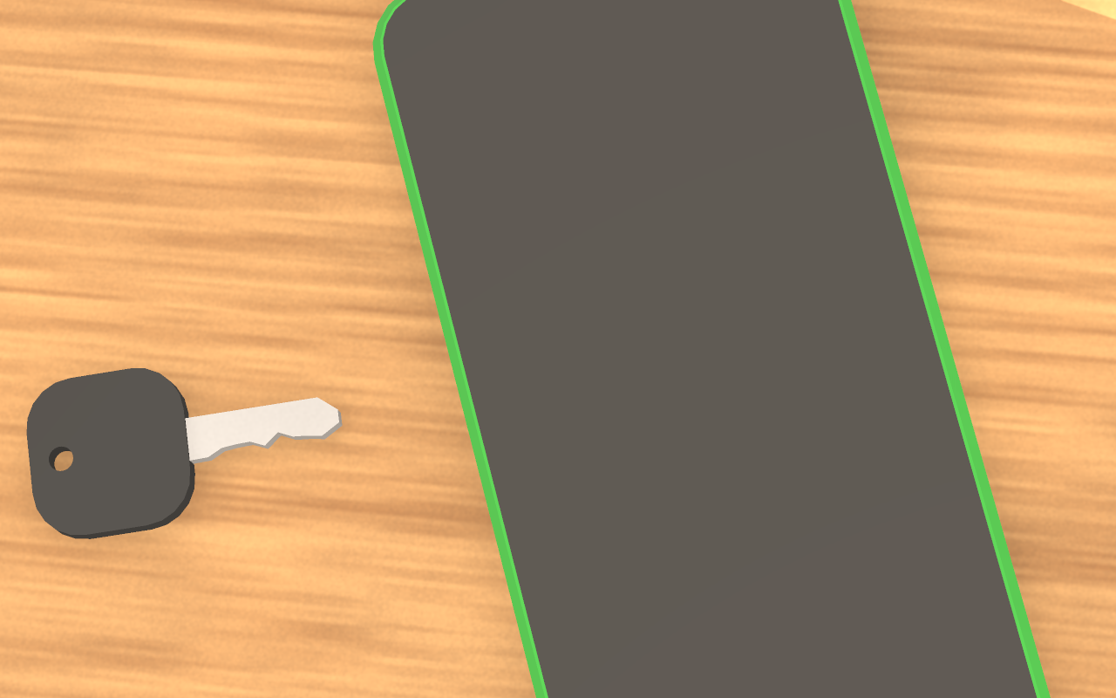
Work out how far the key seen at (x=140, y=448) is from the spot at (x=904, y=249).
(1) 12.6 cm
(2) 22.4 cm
(1) 12.6 cm
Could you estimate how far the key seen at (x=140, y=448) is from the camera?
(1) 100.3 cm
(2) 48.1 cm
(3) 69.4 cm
(3) 69.4 cm
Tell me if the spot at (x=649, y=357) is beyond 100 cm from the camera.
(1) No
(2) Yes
(1) No
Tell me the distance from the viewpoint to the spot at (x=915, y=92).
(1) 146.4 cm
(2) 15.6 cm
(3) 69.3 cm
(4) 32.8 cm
(3) 69.3 cm
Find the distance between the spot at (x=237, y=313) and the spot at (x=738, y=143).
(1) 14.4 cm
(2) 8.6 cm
(2) 8.6 cm
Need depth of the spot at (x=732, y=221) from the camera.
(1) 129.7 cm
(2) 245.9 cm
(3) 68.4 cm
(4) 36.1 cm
(3) 68.4 cm
